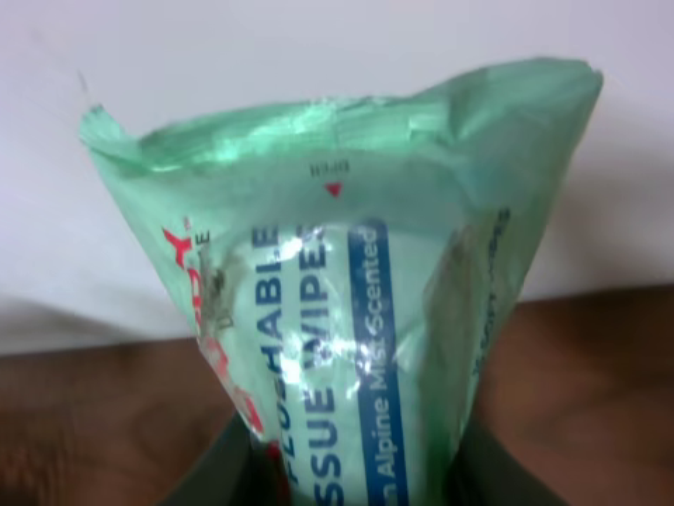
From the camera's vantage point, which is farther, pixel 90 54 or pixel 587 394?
pixel 587 394

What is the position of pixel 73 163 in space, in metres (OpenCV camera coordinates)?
(-0.177, -0.060, 0.305)

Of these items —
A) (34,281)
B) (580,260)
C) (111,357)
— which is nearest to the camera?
(580,260)

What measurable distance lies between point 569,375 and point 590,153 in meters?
0.172

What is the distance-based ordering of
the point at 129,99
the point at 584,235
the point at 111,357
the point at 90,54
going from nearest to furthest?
the point at 90,54, the point at 129,99, the point at 584,235, the point at 111,357

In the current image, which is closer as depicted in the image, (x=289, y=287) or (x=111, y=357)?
(x=289, y=287)

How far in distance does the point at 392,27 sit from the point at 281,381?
0.619 ft

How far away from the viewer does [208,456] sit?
0.064 m

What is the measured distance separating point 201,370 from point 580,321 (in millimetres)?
367

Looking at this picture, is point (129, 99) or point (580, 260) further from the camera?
point (580, 260)

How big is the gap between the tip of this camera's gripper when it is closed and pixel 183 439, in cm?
40.8

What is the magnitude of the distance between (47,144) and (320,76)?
7.52 inches

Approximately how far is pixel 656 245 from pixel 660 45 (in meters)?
0.150

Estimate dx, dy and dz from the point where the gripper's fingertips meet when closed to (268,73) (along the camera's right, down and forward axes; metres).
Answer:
(-0.035, -0.126, 0.136)

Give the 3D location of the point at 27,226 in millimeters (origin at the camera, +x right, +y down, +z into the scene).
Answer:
(-256, -22, 375)

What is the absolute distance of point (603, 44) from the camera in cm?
19.6

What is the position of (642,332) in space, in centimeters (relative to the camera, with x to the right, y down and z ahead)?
(22.2, 5.8, 32.8)

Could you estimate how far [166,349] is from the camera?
0.526 m

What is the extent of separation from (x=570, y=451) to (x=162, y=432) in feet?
1.220

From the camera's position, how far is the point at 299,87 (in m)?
0.235

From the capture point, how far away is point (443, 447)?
6.2 centimetres

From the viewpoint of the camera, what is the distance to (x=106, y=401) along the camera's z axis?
0.520 meters

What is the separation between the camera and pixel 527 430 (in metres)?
0.324

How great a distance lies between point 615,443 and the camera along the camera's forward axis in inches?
11.69

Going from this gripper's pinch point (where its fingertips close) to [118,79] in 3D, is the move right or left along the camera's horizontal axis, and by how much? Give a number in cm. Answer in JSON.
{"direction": "left", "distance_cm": 11.8}

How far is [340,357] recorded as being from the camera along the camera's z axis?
58mm

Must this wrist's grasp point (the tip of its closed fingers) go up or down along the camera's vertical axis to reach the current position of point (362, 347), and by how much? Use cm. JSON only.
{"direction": "up", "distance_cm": 2.2}
